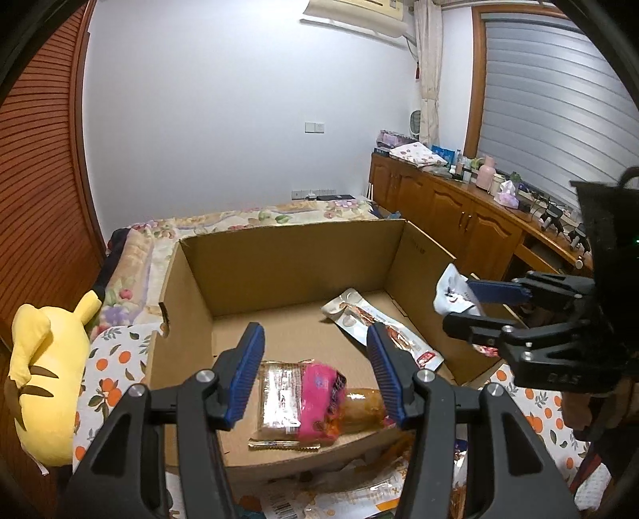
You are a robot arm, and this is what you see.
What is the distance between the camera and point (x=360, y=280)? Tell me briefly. 0.37 m from the camera.
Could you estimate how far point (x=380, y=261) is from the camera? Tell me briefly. Maybe 0.36 m.
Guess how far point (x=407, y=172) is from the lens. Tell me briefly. 1.74 m or so.
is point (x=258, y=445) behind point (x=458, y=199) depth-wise No.
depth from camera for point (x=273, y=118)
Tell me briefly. 1.66 m or so.
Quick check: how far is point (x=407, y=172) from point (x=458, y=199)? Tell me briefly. Roughly 0.54 m in a straight line.
